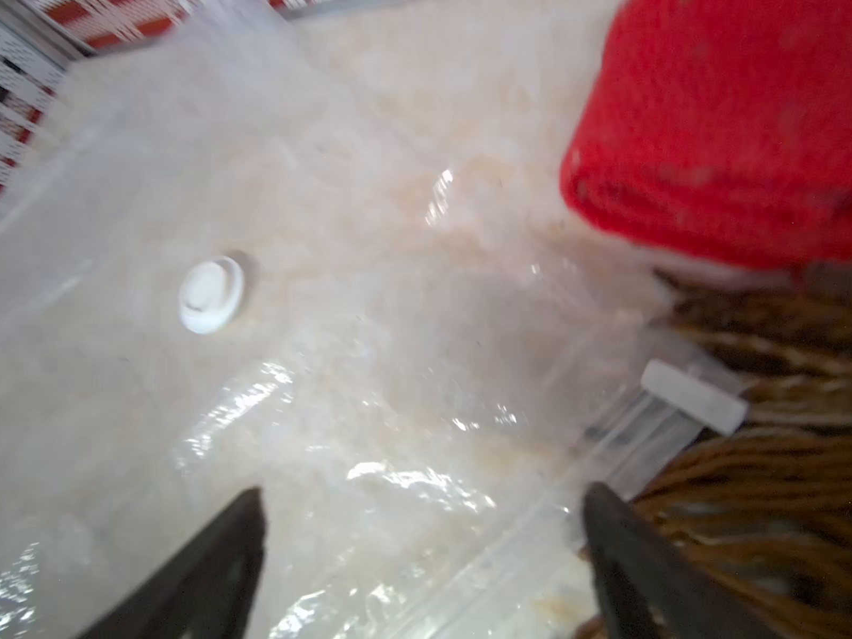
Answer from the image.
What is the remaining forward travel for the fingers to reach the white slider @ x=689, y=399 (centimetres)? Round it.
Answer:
About 5cm along the axis.
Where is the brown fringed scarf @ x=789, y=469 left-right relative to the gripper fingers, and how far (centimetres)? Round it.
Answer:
My estimate is 12cm right.
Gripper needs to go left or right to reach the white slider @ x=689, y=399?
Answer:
Right, that's it.
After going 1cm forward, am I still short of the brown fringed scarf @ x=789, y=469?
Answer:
Yes
